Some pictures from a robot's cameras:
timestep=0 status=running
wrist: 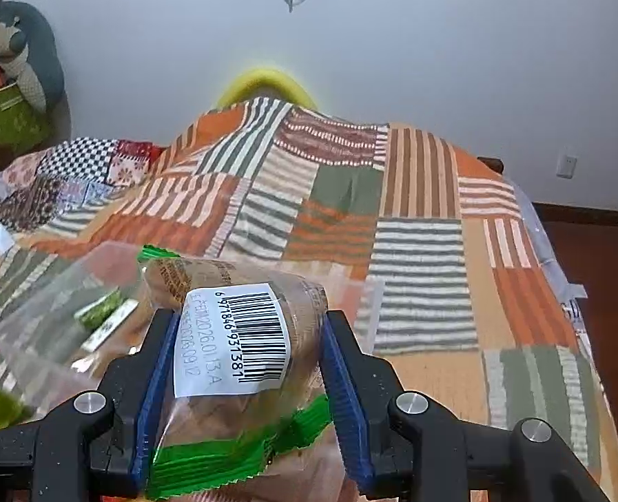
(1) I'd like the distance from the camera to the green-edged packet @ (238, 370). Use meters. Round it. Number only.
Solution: 0.10
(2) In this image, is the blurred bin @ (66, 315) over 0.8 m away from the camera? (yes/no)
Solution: no
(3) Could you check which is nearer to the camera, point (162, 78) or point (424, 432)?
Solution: point (424, 432)
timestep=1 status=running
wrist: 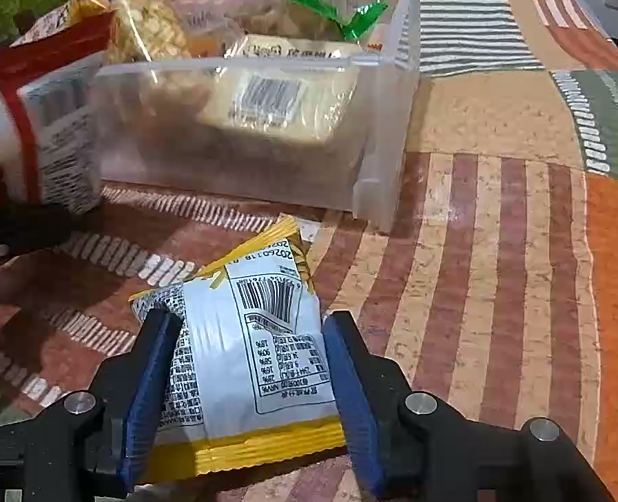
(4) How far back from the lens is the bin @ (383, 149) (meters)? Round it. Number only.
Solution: 0.15
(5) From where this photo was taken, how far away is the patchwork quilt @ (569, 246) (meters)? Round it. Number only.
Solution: 0.16
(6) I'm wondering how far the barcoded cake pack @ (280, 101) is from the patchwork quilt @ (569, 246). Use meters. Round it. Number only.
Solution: 0.14
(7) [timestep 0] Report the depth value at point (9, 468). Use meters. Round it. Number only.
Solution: 0.06
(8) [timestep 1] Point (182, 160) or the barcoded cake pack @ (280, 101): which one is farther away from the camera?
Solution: point (182, 160)
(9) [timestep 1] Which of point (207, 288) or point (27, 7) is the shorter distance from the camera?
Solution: point (207, 288)
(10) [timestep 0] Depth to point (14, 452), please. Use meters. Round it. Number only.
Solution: 0.06
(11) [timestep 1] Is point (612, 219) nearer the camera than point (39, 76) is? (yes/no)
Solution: no
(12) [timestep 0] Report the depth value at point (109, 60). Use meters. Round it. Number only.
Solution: 1.45
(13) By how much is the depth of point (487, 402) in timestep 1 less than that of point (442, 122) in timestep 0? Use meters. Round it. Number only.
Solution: 1.37
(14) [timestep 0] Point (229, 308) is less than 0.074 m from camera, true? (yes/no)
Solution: no
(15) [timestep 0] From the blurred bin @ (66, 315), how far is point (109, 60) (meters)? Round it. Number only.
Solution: 1.51
